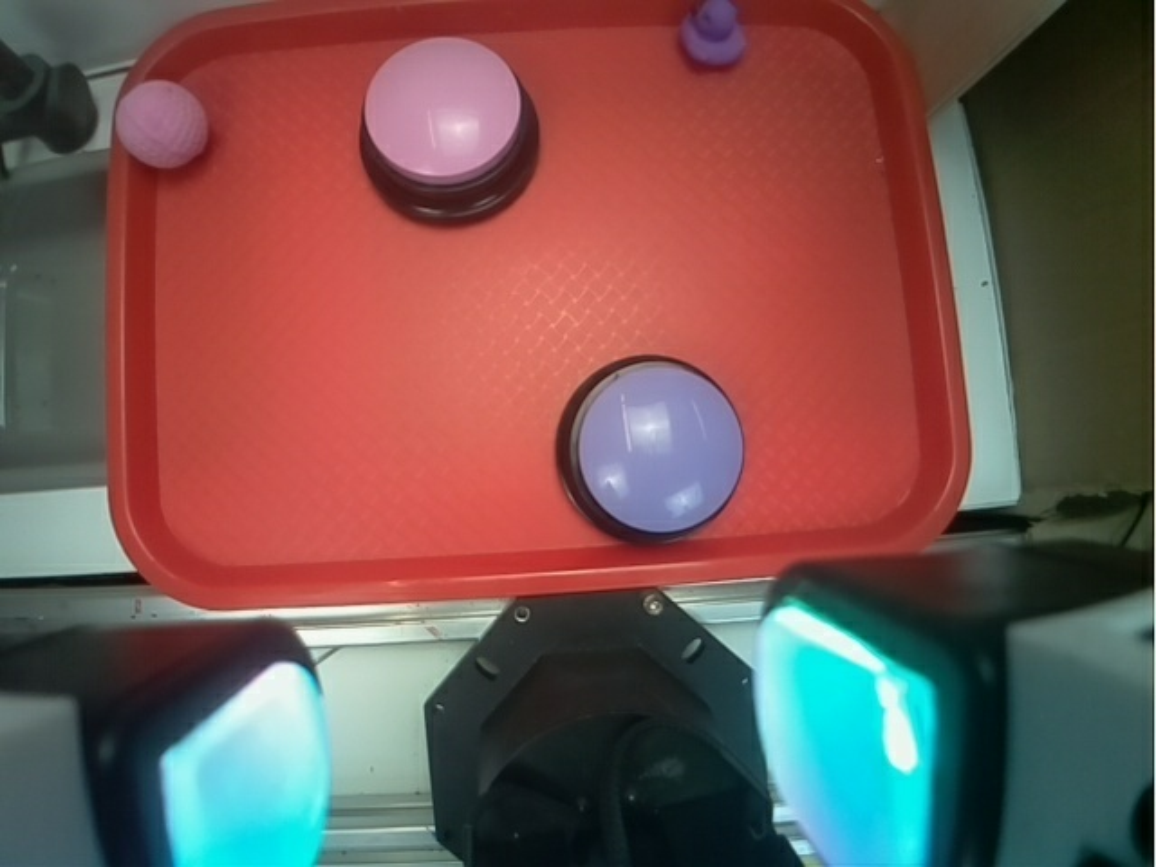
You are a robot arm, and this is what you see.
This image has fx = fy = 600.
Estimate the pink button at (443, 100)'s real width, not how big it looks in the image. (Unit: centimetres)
~7.5 cm.
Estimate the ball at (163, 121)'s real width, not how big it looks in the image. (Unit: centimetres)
~4.6 cm.
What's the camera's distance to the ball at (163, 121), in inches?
~11.3 in.
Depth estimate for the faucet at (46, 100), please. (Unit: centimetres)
~29.0 cm.
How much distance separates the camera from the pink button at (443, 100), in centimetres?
~28.0 cm.
